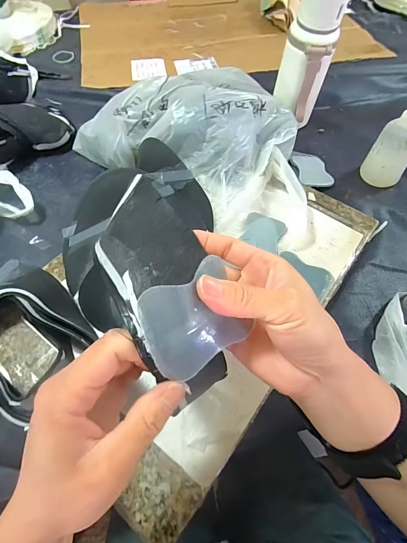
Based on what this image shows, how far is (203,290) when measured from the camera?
0.572 feet

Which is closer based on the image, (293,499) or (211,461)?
(211,461)

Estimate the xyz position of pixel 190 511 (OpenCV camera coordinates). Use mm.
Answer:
(-12, 223, 285)

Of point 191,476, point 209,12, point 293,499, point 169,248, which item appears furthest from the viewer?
point 209,12

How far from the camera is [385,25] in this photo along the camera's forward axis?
2.743ft

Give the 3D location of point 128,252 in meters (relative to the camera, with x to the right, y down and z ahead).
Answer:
(-0.050, -0.013, 0.204)

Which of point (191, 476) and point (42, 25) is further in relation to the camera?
point (42, 25)

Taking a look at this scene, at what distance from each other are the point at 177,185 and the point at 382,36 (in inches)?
31.63

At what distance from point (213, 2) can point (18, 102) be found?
733 mm

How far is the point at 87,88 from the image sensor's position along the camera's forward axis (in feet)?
2.14

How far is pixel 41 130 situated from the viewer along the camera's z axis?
20.90 inches

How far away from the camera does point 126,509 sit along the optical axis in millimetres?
284

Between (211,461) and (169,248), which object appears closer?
(169,248)

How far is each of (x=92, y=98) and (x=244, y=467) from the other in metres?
0.74

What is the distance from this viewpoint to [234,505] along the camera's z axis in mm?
396

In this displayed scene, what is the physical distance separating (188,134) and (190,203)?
0.353 ft

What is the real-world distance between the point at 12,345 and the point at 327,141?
0.61 metres

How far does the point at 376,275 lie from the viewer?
1.439 feet

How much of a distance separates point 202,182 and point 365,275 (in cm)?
27.2

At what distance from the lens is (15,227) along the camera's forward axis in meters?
0.48

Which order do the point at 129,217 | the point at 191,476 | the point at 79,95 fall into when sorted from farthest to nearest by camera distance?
the point at 79,95
the point at 191,476
the point at 129,217

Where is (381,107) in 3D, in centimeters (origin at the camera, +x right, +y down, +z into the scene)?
(35.9, -33.1, 61.6)

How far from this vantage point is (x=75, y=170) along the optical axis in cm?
54.6
